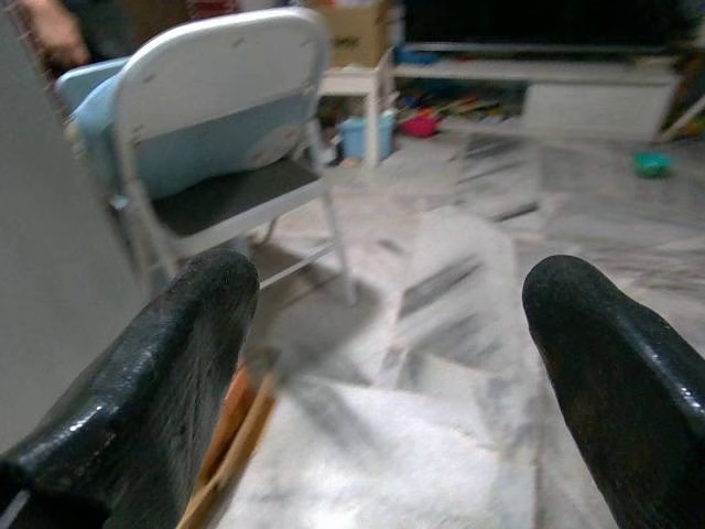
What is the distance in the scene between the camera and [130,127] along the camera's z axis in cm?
68.3

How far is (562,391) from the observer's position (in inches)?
3.59

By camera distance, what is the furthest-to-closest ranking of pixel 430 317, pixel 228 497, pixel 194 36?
1. pixel 430 317
2. pixel 228 497
3. pixel 194 36

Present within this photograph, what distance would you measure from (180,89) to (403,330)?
2.365ft

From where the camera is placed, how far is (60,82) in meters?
0.854

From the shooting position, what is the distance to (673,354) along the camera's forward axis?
0.207 ft

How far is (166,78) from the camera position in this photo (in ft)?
2.161

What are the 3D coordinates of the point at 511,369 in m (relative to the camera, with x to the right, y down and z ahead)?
(0.357, 0.245, 1.002)

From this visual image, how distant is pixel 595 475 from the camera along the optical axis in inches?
3.17

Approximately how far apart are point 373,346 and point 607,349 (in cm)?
101.3

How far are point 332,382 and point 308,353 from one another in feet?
0.334

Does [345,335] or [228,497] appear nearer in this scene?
[228,497]

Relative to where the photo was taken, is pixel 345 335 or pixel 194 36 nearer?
pixel 194 36

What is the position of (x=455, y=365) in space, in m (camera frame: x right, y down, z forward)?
(0.234, 0.238, 1.017)

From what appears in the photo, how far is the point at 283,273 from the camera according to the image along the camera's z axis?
1.014 m

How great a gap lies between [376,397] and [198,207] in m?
0.537

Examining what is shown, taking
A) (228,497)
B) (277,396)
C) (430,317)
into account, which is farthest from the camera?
(430,317)

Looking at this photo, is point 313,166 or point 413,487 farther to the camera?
point 313,166

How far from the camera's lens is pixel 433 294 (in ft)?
3.944

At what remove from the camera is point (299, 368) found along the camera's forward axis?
3.349 feet

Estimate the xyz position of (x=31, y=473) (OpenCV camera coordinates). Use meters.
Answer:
(-0.044, 0.029, 0.061)

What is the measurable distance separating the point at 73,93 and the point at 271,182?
0.416 meters

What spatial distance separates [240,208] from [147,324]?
842mm
